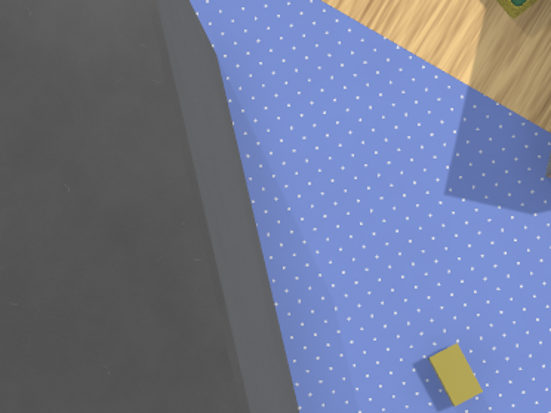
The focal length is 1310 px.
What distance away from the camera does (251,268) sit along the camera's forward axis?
83.4 cm

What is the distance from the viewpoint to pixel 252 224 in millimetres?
945

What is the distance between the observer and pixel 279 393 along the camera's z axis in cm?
81.8

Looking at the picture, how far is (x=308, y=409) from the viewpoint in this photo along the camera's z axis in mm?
960
